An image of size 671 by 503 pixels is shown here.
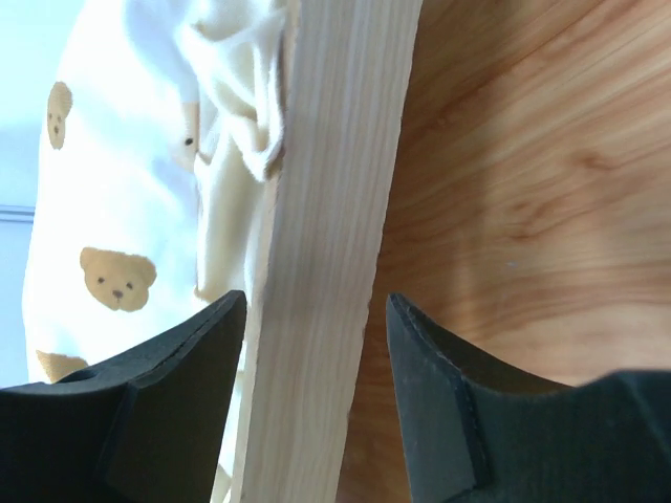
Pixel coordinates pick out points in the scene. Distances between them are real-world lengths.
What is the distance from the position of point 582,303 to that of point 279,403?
13.3 centimetres

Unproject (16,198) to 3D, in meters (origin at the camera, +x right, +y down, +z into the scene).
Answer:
(-0.661, -0.105, 0.843)

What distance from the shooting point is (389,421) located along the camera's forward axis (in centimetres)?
28.3

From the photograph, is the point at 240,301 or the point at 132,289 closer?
the point at 240,301

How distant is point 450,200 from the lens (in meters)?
0.239

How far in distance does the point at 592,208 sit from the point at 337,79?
0.118 metres

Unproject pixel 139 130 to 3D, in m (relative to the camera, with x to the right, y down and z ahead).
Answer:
(-0.080, -0.049, 0.168)

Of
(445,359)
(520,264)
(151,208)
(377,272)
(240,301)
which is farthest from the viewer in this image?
(377,272)

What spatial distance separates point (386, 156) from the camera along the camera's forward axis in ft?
0.509

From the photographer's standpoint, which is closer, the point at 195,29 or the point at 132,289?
the point at 195,29

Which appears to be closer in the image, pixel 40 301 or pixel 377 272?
pixel 40 301

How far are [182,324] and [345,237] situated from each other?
0.069 meters

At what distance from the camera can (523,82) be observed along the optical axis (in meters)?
0.198

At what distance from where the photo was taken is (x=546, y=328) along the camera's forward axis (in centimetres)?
18.4

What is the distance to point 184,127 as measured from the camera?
16.4 centimetres

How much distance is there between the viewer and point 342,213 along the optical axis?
152mm

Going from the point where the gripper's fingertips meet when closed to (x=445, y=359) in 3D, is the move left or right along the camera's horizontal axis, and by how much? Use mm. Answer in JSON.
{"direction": "right", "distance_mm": 30}

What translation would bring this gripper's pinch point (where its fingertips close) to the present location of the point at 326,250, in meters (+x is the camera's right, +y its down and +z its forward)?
(0.004, -0.019, 0.004)

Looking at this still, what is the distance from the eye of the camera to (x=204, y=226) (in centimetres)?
16.6

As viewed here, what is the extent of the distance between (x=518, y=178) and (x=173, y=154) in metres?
0.160

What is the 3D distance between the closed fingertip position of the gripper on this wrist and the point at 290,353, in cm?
2.5

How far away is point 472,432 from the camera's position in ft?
0.205

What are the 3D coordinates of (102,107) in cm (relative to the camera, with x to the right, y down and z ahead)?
(-9.7, -6.0, 17.0)

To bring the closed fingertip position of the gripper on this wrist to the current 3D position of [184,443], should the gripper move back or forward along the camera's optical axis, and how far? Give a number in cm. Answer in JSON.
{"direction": "back", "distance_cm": 5.9}

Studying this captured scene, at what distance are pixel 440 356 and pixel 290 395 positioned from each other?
93mm

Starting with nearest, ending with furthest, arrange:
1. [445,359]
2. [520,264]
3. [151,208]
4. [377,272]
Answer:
1. [445,359]
2. [151,208]
3. [520,264]
4. [377,272]
